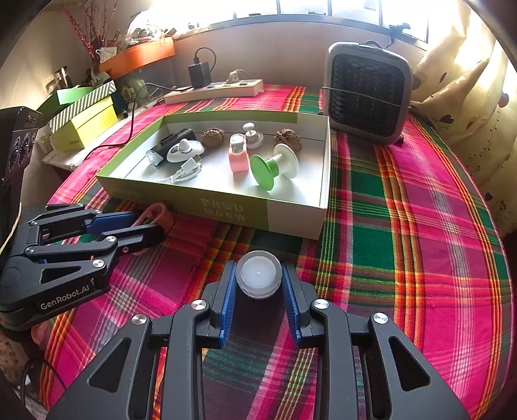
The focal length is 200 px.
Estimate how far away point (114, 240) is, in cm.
10.3
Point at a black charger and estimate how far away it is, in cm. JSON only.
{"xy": [200, 72], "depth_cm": 37.3}
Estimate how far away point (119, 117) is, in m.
0.471
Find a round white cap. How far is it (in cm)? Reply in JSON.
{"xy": [259, 270], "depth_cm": 11.2}
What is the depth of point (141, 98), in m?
0.480
